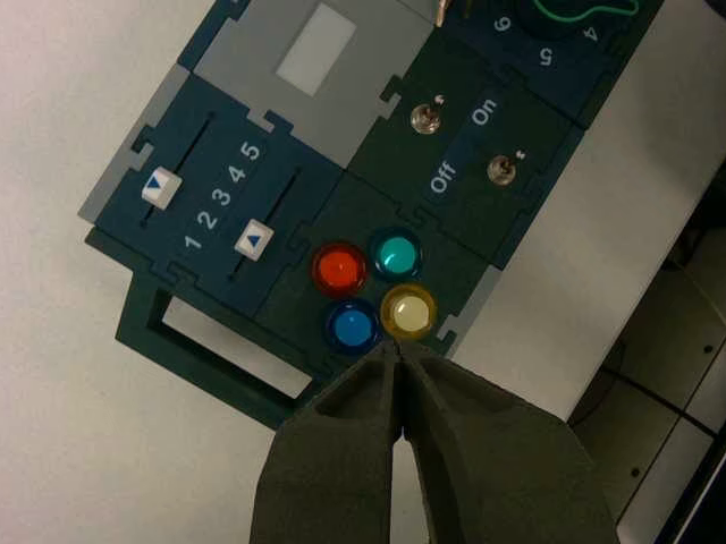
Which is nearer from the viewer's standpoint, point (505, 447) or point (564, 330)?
point (505, 447)

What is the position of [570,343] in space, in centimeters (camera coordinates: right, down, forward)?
(16.4, 5.7, 38.7)

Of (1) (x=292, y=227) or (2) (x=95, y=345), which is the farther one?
(2) (x=95, y=345)

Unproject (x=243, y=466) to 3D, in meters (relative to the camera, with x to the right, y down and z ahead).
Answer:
(-0.089, 0.145, 0.364)

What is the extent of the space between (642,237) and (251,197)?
0.310 metres

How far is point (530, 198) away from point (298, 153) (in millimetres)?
138

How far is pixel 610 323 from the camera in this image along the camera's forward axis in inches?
15.35

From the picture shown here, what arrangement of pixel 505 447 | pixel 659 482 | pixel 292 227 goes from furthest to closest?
pixel 659 482 → pixel 292 227 → pixel 505 447

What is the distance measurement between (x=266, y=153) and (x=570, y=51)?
190mm

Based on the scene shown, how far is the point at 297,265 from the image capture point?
0.276 metres

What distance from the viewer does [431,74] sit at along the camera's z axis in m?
0.283

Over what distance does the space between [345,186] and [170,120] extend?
0.334 feet

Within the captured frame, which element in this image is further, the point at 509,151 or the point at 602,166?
the point at 602,166

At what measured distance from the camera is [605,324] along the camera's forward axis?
38.9 cm

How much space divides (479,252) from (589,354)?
6.69 inches

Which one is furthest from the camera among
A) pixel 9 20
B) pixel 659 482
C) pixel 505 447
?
pixel 659 482

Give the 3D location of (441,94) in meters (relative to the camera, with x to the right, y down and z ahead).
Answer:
(0.046, -0.103, 0.284)

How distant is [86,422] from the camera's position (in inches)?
13.82

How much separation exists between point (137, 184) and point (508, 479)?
10.04 inches

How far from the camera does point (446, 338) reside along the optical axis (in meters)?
0.285

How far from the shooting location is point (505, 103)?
0.945 feet

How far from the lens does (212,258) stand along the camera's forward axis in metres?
0.271

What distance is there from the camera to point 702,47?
1.292 feet
